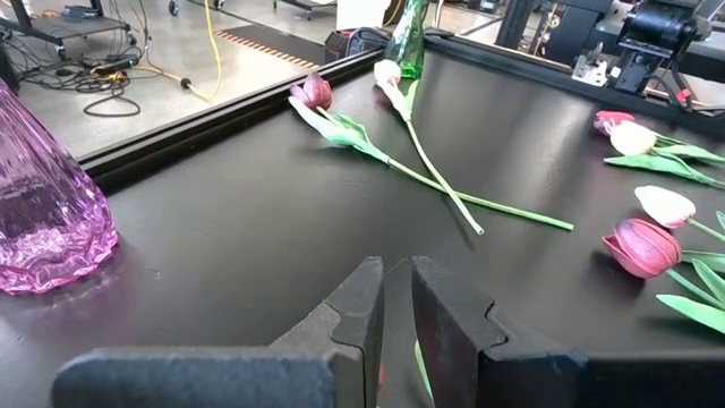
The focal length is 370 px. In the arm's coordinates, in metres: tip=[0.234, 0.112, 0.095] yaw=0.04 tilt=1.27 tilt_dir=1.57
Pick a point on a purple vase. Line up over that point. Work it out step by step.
Purple vase: pixel (59, 237)
Going straight down, the gripper lands: below the picture
Error right in the picture ≈ -0.164 m
Error up in the picture ≈ 0.067 m
Picture right, in the arm's axes = (cos(yaw), sin(yaw)) = (cos(0.04), sin(0.04)) = (0.999, 0.040)
Picture up, in the arm's axes = (-sin(yaw), cos(yaw)) = (-0.040, 0.999)
Move = error right × picture right + error up × picture up = -0.164 × (0.999, 0.040) + 0.067 × (-0.040, 0.999) = (-0.167, 0.060) m
Target = tip + move = (0.234, 0.112) + (-0.167, 0.060) = (0.067, 0.172) m
Distance to move = √((-0.167)² + 0.060²) = 0.177 m
Lined up to begin with (within 0.02 m)? 0.177 ≥ 0.02, so no
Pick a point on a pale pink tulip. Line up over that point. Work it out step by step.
Pale pink tulip: pixel (668, 205)
Going straight down, the gripper lands: below the picture
Error right in the picture ≈ 0.277 m
Error up in the picture ≈ 0.186 m
Picture right, in the arm's axes = (cos(yaw), sin(yaw)) = (cos(0.04), sin(0.04)) = (0.999, 0.040)
Picture up, in the arm's axes = (-sin(yaw), cos(yaw)) = (-0.040, 0.999)
Move = error right × picture right + error up × picture up = 0.277 × (0.999, 0.040) + 0.186 × (-0.040, 0.999) = (0.269, 0.197) m
Target = tip + move = (0.234, 0.112) + (0.269, 0.197) = (0.503, 0.309) m
Distance to move = √(0.269² + 0.197²) = 0.333 m
Lined up to begin with (within 0.02 m)? 0.333 ≥ 0.02, so no
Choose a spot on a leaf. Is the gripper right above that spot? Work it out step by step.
Leaf: pixel (706, 315)
Going straight down, the gripper lands: below the picture
Error right in the picture ≈ 0.229 m
Error up in the picture ≈ 0.072 m
Picture right, in the arm's axes = (cos(yaw), sin(yaw)) = (cos(0.04), sin(0.04)) = (0.999, 0.040)
Picture up, in the arm's axes = (-sin(yaw), cos(yaw)) = (-0.040, 0.999)
Move = error right × picture right + error up × picture up = 0.229 × (0.999, 0.040) + 0.072 × (-0.040, 0.999) = (0.226, 0.081) m
Target = tip + move = (0.234, 0.112) + (0.226, 0.081) = (0.460, 0.193) m
Distance to move = √(0.226² + 0.081²) = 0.240 m
Lined up (within 0.02 m)? 0.240 ≥ 0.02, so no
